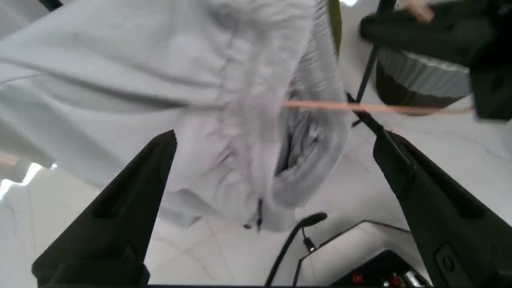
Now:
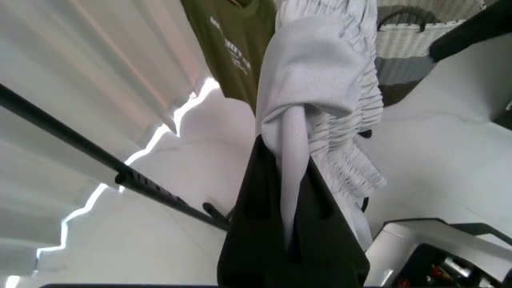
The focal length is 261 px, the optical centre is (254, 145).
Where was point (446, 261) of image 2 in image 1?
[408, 274]
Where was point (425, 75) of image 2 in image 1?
[464, 94]
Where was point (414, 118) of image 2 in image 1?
[437, 135]
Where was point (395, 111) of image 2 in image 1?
[421, 123]
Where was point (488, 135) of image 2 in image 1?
[508, 175]
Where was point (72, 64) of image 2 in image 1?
out of view
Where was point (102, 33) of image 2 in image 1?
out of view
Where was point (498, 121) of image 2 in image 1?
out of view
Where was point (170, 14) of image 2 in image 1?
out of view
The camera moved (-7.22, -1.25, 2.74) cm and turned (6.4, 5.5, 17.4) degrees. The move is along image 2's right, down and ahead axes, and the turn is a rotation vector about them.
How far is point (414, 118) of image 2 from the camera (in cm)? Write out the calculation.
Match in image 1: (437, 135)
Lens distortion: small
Without the rotation = (437, 135) rotated by (-6.4, -5.5, -17.4) degrees = (395, 116)
Shift in x = 395 − 414 = -19 px
Pixels from centre = 395 − 254 = 141 px
Depth = (focal length × move right − pixels from centre × move ahead) / shift = (261 × (-7.22) − 141 × 2.74) / (-19) = (-1884.42 − 386.34) / (-19) = -2270.76 / (-19) = 119.5 cm
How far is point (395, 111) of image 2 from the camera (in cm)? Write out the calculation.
Match in image 1: (421, 123)
Lens distortion: small
Without the rotation = (421, 123) rotated by (-6.4, -5.5, -17.4) degrees = (377, 110)
Shift in x = 377 − 395 = -18 px
Pixels from centre = 377 − 254 = 123 px
Depth = (focal length × move right − pixels from centre × move ahead) / shift = (261 × (-7.22) − 123 × 2.74) / (-18) = (-1884.42 − 337.02) / (-18) = -2221.44 / (-18) = 123.4 cm
